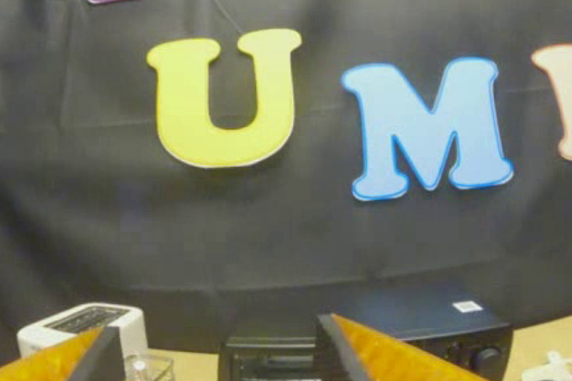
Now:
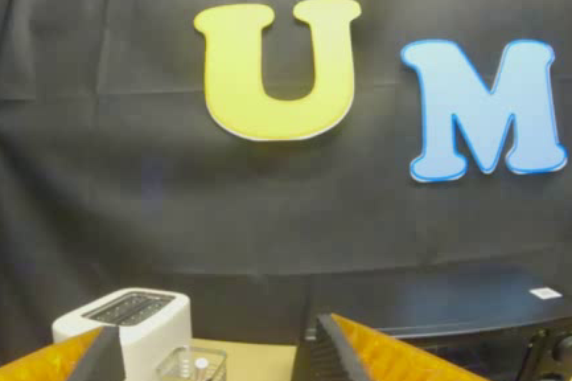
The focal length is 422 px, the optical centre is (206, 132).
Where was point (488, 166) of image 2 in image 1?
[430, 182]
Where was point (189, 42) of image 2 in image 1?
[143, 77]
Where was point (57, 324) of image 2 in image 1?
[22, 334]
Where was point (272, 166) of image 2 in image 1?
[222, 189]
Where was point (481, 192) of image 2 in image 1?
[424, 208]
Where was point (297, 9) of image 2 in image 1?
[241, 42]
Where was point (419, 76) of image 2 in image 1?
[359, 99]
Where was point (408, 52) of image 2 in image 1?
[349, 77]
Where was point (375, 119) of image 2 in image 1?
[318, 143]
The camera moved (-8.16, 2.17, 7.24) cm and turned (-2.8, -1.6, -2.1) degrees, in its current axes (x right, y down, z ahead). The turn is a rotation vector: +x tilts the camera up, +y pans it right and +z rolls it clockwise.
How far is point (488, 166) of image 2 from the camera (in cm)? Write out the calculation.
Match in image 1: (430, 182)
Lens distortion: too large to triangulate
Estimated depth ≈ 71.7 cm
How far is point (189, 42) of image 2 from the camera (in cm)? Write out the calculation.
Match in image 1: (143, 77)
Lens distortion: too large to triangulate
Estimated depth ≈ 93.4 cm
